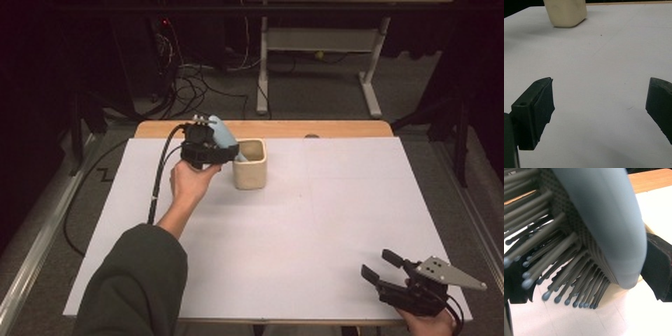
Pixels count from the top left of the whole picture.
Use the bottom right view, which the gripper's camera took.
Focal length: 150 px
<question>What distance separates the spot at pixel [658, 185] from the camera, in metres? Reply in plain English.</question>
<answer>The range from the camera to the spot at pixel [658, 185] is 0.440 meters.</answer>
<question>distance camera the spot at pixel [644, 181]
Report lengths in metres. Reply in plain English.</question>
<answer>Relative to the camera, the spot at pixel [644, 181] sits at a depth of 0.439 meters.</answer>
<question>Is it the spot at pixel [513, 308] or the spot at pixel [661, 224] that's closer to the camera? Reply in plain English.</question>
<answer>Of the two, the spot at pixel [513, 308] and the spot at pixel [661, 224], the one nearest the camera is the spot at pixel [513, 308].</answer>
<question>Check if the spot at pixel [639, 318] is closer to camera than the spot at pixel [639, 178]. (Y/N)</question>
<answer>Y.</answer>
